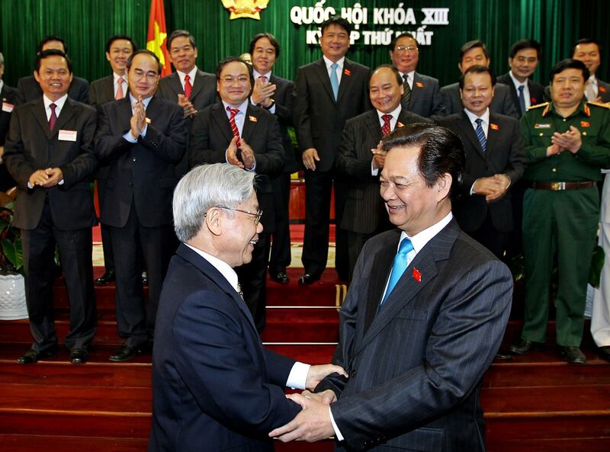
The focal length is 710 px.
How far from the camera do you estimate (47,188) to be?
425 cm

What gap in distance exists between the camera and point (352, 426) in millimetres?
1914

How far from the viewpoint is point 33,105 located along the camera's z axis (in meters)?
4.37

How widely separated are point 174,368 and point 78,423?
7.52 feet

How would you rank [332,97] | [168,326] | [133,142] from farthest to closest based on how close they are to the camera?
1. [332,97]
2. [133,142]
3. [168,326]

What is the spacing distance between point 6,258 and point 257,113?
2.01 metres

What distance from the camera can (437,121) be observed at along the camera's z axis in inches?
178

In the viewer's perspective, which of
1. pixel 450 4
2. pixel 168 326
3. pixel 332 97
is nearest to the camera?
pixel 168 326

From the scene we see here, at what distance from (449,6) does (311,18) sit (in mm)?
1909

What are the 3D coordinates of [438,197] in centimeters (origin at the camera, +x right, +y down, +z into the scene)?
(37, -8, 198)

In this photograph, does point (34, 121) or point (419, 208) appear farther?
point (34, 121)

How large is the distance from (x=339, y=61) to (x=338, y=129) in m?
0.54

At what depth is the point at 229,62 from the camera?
4406 mm

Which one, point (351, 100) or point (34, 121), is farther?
point (351, 100)

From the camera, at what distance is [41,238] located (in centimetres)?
428

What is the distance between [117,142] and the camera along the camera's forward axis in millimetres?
4164

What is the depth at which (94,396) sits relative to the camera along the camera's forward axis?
13.2 feet

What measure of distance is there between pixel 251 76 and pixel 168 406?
119 inches

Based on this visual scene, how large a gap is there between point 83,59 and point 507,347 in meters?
7.75

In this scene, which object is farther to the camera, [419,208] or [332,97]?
[332,97]

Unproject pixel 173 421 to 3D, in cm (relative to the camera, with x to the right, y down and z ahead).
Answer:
(-35, 52, 191)

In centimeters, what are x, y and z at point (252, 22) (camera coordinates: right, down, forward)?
(-74, -288, 1005)

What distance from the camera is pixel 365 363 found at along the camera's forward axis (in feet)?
6.52
